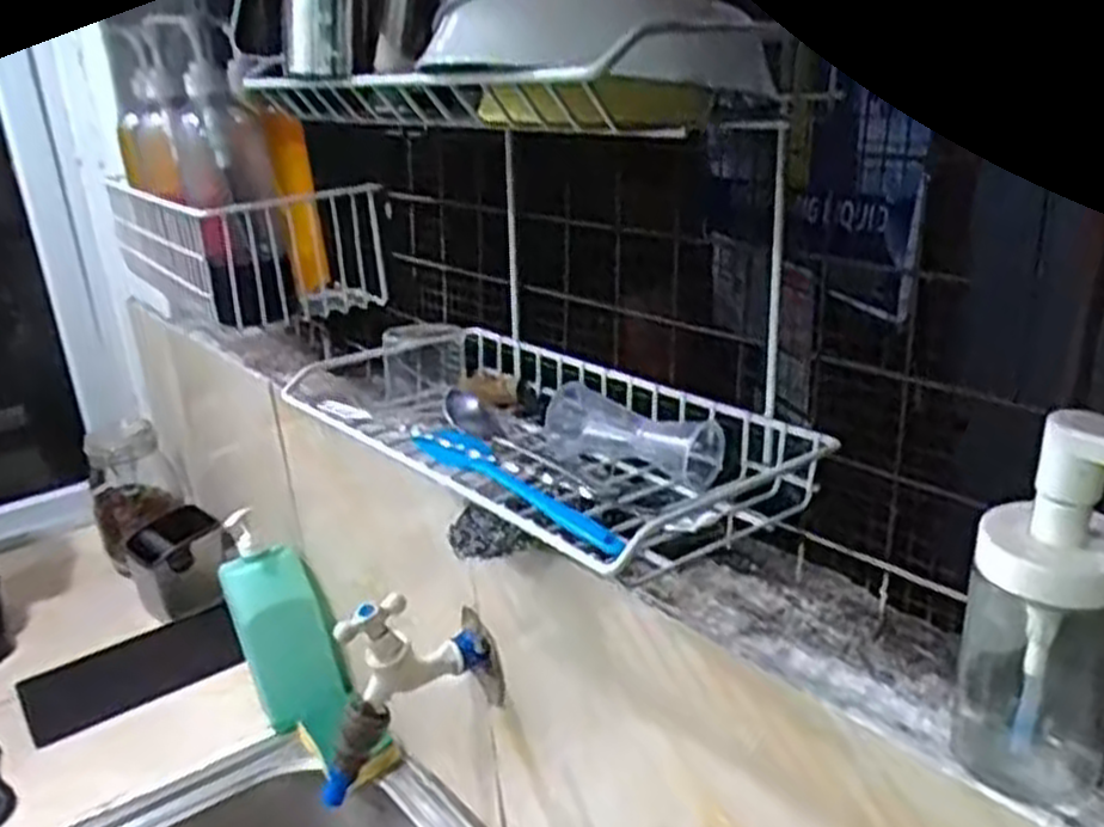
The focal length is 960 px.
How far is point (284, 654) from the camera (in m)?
1.012
